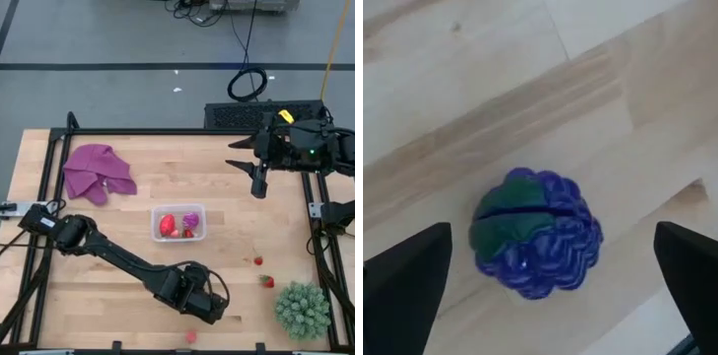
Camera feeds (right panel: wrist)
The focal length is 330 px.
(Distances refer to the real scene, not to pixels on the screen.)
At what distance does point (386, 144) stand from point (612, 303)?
143mm

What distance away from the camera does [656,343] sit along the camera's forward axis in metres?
0.201

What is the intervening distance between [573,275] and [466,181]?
0.061 metres

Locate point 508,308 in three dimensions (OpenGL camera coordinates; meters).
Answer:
(-0.016, -0.064, -0.159)

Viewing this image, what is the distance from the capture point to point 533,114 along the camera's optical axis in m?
0.153

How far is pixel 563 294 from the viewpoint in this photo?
171 millimetres

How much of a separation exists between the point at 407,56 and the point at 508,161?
60 millimetres

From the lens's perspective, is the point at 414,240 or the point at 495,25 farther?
the point at 495,25

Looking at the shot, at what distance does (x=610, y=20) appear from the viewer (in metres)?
0.165

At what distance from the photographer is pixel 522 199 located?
0.422ft

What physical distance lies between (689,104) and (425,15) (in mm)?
146

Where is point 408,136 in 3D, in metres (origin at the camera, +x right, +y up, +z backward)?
(-0.054, 0.017, -0.132)

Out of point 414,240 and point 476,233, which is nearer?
point 414,240

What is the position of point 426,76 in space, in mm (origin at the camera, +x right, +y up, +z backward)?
(-47, 41, -133)

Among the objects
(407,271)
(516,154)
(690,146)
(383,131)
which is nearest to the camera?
(407,271)

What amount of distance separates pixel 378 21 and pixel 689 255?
0.135 m

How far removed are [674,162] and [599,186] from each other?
5.1 cm

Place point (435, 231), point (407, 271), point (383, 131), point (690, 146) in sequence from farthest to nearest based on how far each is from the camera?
point (690, 146)
point (383, 131)
point (435, 231)
point (407, 271)

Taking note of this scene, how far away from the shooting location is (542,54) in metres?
0.152

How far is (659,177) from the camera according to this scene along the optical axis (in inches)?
7.39

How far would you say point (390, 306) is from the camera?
66 mm

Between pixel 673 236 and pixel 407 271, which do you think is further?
pixel 673 236

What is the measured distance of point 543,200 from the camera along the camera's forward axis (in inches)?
5.04
